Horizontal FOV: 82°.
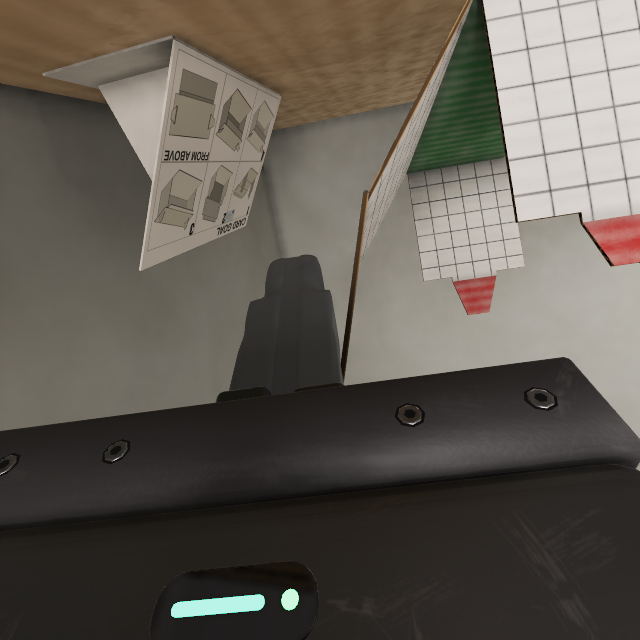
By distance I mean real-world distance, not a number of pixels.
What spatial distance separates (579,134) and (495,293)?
1453mm

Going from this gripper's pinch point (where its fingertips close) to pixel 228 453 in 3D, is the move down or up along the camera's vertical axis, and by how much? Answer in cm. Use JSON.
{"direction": "down", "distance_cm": 3.9}

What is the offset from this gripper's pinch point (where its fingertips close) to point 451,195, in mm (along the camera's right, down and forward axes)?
(114, -82, 140)

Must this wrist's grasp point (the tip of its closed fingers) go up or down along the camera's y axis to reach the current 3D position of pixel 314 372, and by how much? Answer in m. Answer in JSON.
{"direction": "down", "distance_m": 0.030}

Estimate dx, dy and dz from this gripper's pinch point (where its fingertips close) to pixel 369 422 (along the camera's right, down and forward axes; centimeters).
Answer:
(1.7, 3.4, -9.2)

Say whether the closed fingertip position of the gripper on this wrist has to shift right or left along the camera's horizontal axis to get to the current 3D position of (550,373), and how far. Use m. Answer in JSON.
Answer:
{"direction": "right", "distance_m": 0.048}

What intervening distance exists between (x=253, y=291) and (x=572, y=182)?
1.174 m

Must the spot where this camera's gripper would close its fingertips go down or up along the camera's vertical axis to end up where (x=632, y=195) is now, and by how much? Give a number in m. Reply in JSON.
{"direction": "up", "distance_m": 0.027}

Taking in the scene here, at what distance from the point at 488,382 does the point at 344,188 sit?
1.442 meters

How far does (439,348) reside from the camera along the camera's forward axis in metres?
1.591

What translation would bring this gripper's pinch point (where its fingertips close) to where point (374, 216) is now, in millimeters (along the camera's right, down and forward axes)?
(39, -38, 45)

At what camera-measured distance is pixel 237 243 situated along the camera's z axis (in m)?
1.164

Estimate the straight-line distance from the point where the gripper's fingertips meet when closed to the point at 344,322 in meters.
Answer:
1.484

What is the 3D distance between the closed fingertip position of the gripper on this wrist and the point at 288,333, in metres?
0.051

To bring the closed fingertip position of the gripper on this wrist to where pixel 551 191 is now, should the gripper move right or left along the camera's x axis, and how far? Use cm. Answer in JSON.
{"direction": "right", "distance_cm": 9.3}

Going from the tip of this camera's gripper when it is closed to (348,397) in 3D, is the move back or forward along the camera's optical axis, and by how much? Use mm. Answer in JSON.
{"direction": "back", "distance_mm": 87}

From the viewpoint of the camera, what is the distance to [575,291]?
4.560 ft

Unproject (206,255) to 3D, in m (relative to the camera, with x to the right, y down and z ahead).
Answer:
(-0.304, -0.173, 0.978)

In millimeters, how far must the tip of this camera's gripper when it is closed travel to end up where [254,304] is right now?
37

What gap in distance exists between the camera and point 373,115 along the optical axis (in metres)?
1.291
